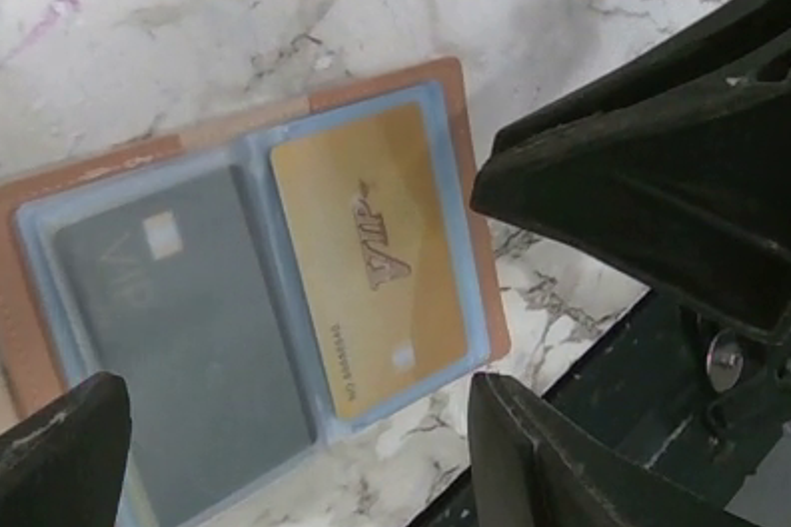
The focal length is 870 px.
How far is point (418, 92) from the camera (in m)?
0.273
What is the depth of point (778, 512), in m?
0.455
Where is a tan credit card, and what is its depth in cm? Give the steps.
Position in the image: (356, 172)
Endpoints: (343, 124), (409, 383)
Apparent span = √((409 − 343)² + (383 − 124)²) = 267 px
Physical span ≈ 8.4 cm
Distance = focal length × physical span / apparent span = 870 × 8.4 / 267 = 27.4 cm
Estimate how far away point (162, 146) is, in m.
0.225
